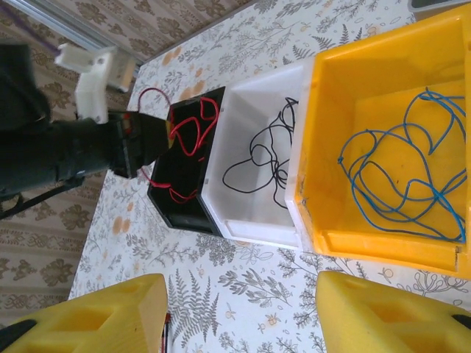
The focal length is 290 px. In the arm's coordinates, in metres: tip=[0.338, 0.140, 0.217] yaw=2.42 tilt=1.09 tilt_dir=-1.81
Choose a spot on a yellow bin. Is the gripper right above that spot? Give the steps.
Yellow bin: pixel (383, 247)
Going straight down, the gripper lands at: (406, 302)
Gap right in the image ≈ 0.002 m
Gap up in the image ≈ 0.037 m
Image right, in the arm's axes = (cos(yaw), sin(yaw)) = (cos(2.42), sin(2.42)) = (-0.751, 0.661)
Image up, in the arm's axes = (-sin(yaw), cos(yaw)) = (-0.661, -0.751)
Move = gap right × image right + gap up × image up = 0.002 × (-0.751, 0.661) + 0.037 × (-0.661, -0.751) = (-0.026, -0.026) m
New position = tip + move = (0.338, 0.140) + (-0.026, -0.026) = (0.312, 0.114) m
Length of the move = √((-0.026)² + (-0.026)²) = 0.037 m
Lined up (within 0.02 m)? 0.037 ≥ 0.02, so no
